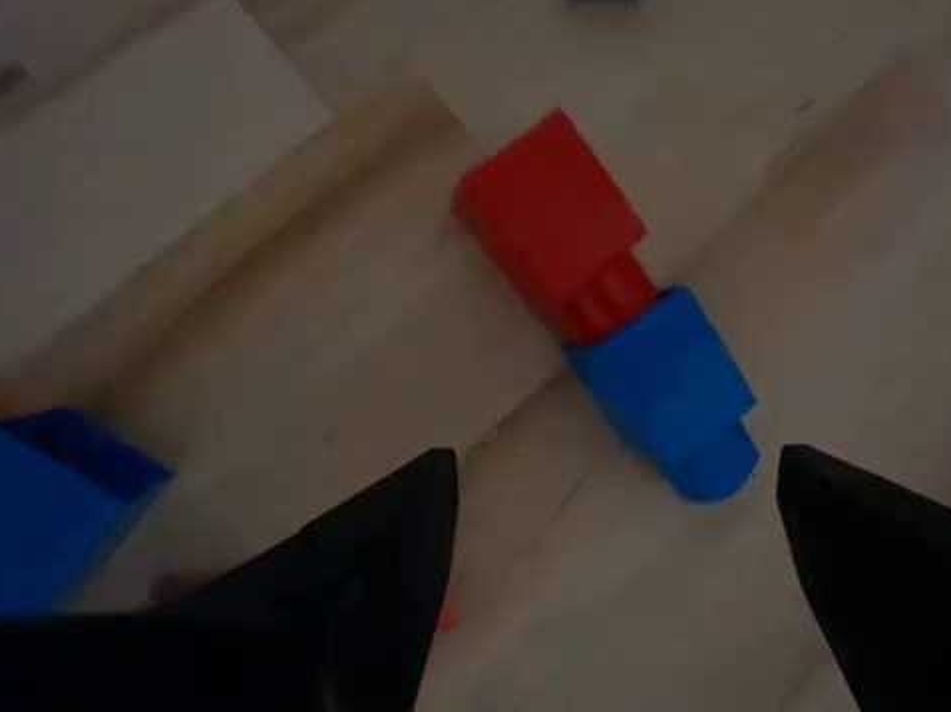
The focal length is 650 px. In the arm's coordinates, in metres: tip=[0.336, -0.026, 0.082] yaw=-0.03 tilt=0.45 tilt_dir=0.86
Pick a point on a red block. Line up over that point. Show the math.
Red block: at (546, 211)
Spot straight below the gripper: (520, 423)
Gap right in the picture ≈ -0.001 m
Gap up in the picture ≈ 0.054 m
Picture right, in the arm's axes = (cos(yaw), sin(yaw)) = (cos(-0.03), sin(-0.03)) = (1.000, -0.030)
Picture up, in the arm's axes = (-sin(yaw), cos(yaw)) = (0.030, 1.000)
Move = gap right × picture right + gap up × picture up = -0.001 × (1.000, -0.030) + 0.054 × (0.030, 1.000) = (0.001, 0.054) m
Target = tip + move = (0.336, -0.026) + (0.001, 0.054) = (0.337, 0.028) m
Length of the move = √(0.001² + 0.054²) = 0.054 m
Already lined up (within 0.02 m)? 0.054 ≥ 0.02, so no
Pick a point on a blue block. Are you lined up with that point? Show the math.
Blue block: at (671, 390)
Spot straight below the gripper: (520, 423)
Gap right in the picture ≈ 0.033 m
Gap up in the picture ≈ 0.010 m
Picture right, in the arm's axes = (cos(yaw), sin(yaw)) = (cos(-0.03), sin(-0.03)) = (1.000, -0.030)
Picture up, in the arm's axes = (-sin(yaw), cos(yaw)) = (0.030, 1.000)
Move = gap right × picture right + gap up × picture up = 0.033 × (1.000, -0.030) + 0.010 × (0.030, 1.000) = (0.033, 0.009) m
Target = tip + move = (0.336, -0.026) + (0.033, 0.009) = (0.369, -0.017) m
Length of the move = √(0.033² + 0.009²) = 0.034 m
Lined up (within 0.02 m)? 0.034 ≥ 0.02, so no
